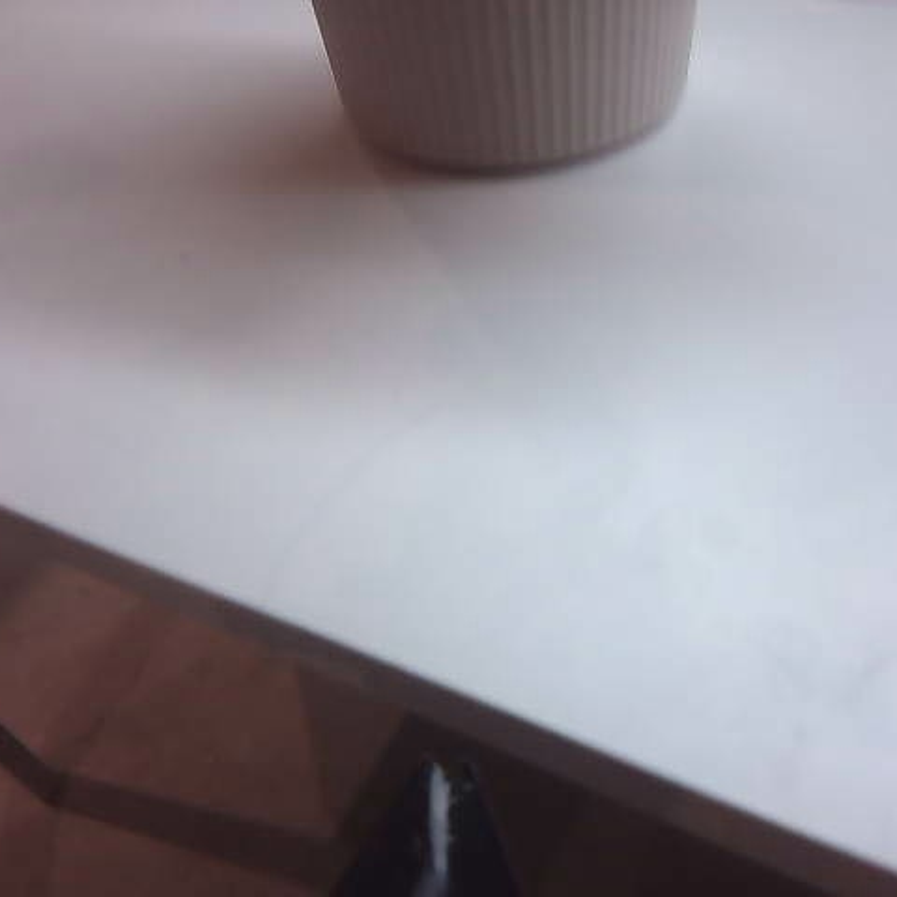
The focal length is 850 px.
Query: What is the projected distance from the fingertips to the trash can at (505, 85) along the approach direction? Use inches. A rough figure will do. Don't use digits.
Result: Fourteen inches.
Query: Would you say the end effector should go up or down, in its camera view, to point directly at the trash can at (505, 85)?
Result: Up.
